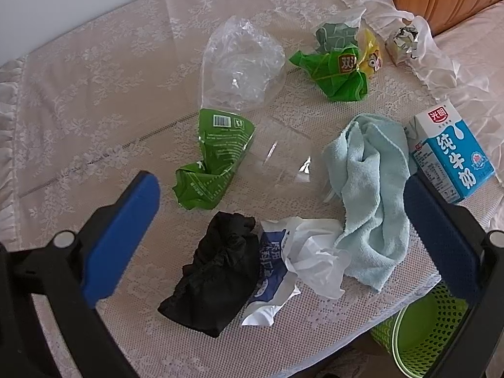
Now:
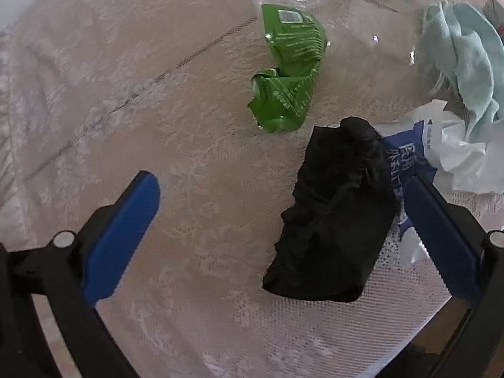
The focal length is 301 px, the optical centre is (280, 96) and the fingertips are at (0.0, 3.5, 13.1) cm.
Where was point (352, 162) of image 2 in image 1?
[221, 248]
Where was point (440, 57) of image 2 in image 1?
[333, 175]
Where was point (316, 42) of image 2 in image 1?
[236, 146]
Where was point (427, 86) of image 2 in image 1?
[324, 193]
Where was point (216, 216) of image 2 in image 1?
[145, 257]
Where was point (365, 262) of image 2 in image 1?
[222, 315]
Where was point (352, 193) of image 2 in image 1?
[218, 268]
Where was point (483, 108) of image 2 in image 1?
[358, 224]
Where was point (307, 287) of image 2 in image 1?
[185, 320]
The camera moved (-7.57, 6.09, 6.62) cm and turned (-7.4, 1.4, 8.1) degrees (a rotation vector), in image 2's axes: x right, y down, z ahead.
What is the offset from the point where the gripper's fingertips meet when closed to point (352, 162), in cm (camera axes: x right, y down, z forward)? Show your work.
In image 1: (221, 248)
Lens distortion: significant, but it mostly cancels in the depth
Corrected for the turn = (221, 248) rotated by (7.4, -1.4, -8.1) degrees = (235, 209)
Disparity in x = 235 - 352 = -117 px
Pixels from centre = 235 - 280 = -45 px
Depth = (focal length × move right - pixels from centre × move ahead) / disparity = (301 × (-7.57) - (-45) × 6.62) / (-117) = (-2278.57 - (-297.9)) / (-117) = -1980.67 / (-117) = 16.9 cm
Right of the camera ≈ 4.2 cm
Down from the camera ≈ 3.9 cm
From the fingertips = (right, down, depth) - fingertips = (4.2, 3.9, 16.9) - (0.0, 3.5, 13.1) = (4.2, 0.4, 3.8) cm
Between the fingers? no
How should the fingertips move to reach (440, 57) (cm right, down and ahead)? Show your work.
In image 1: (333, 175)
Lens distortion: too large to triangulate
Estimated depth ≈ 21.0 cm
Right of the camera ≈ 12.4 cm
Down from the camera ≈ -3.0 cm
From the fingertips = (right, down, depth) - fingertips = (12.4, -3.0, 21.0) - (0.0, 3.5, 13.1) = (12.4, -6.5, 7.9) cm
Between the fingers? no
